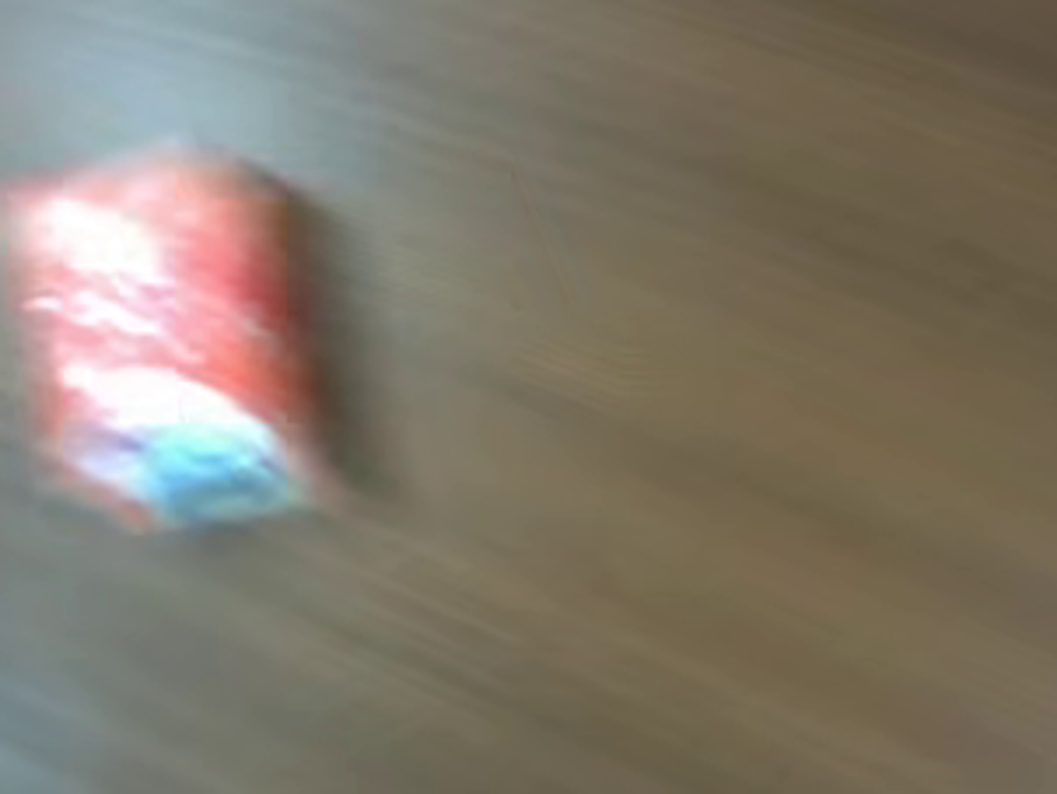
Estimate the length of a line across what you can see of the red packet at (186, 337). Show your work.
Actual size: about 6.0 cm
Edge pixels: (33, 360), (293, 322)
Size in pixels = sqrt((293 - 33)^2 + (360 - 322)^2) = 263 px
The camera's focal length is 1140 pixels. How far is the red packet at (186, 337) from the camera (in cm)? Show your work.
Depth = focal length * actual size / size in pixels = 1140 * 6.0 / 263 = 26.0 cm
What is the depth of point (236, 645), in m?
0.281
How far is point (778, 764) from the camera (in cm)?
25.4
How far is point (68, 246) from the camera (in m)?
0.251
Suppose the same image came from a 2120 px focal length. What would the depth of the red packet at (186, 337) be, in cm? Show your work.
Depth = focal length * actual size / size in pixels = 2120 * 6.0 / 263 = 48.4 cm
